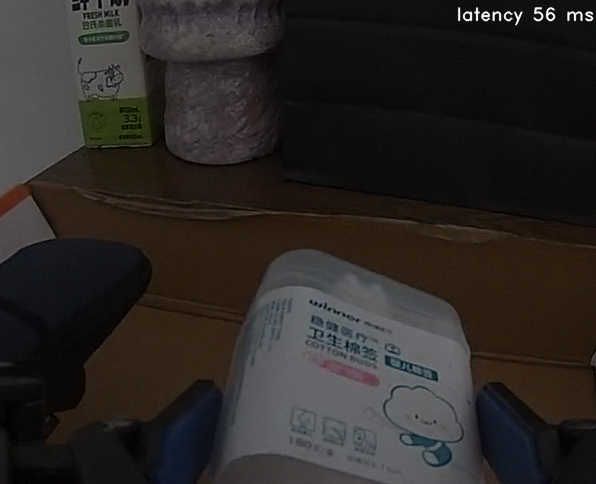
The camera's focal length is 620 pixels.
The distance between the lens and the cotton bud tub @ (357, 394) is 123mm.
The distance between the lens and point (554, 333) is 277mm.
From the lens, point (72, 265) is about 230mm away.
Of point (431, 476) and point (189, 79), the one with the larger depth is point (189, 79).
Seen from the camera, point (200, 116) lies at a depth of 504mm.
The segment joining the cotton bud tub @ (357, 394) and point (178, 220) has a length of 207mm.
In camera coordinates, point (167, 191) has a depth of 491mm.
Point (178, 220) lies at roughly 312mm from the camera.
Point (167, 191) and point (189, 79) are 93mm apart.
